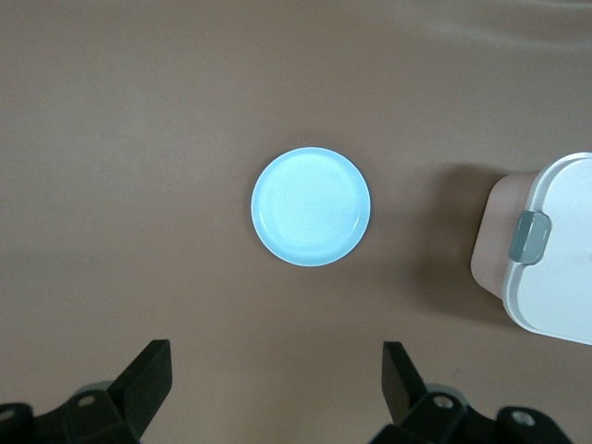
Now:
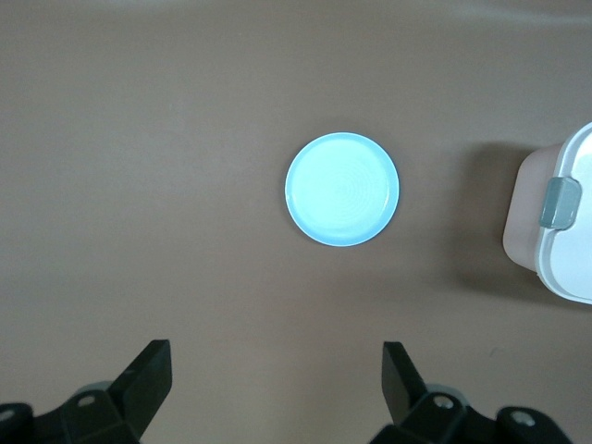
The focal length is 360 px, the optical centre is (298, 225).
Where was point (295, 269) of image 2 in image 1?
[259, 287]
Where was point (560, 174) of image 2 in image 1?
[531, 208]
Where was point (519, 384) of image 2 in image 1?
[478, 403]
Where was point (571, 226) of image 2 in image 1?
[538, 260]
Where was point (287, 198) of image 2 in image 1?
[253, 213]
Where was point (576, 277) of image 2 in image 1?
[540, 310]
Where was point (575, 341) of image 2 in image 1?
[532, 362]
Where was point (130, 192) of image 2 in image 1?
[79, 200]
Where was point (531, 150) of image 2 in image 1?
[502, 174]
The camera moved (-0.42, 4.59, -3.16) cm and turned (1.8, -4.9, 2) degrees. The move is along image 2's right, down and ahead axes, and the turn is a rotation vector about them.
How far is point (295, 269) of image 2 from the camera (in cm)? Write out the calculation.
Match in image 1: (259, 287)
Lens distortion: small
Corrected for the turn = (259, 287) rotated by (-1.8, 4.9, -2) degrees = (292, 299)
Disparity in y = 299 − 269 = 30 px
Pixels from centre = 299 − 225 = 74 px
Depth = (focal length × move down − pixels from centre × move ahead) / disparity = (360 × 4.59 − 74 × (-3.16)) / 30 = (1652.4 − (-233.84)) / 30 = 1886.24 / 30 = 62.9 cm
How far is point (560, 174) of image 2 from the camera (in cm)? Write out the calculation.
Match in image 1: (531, 208)
Lens distortion: small
Corrected for the turn = (531, 208) rotated by (-1.8, 4.9, -2) degrees = (576, 209)
Disparity in y = 209 − 174 = 35 px
Pixels from centre = 209 − 225 = -16 px
Depth = (focal length × move down − pixels from centre × move ahead) / disparity = (360 × 4.59 − (-16) × (-3.16)) / 35 = (1652.4 − 50.56) / 35 = 1601.84 / 35 = 45.8 cm
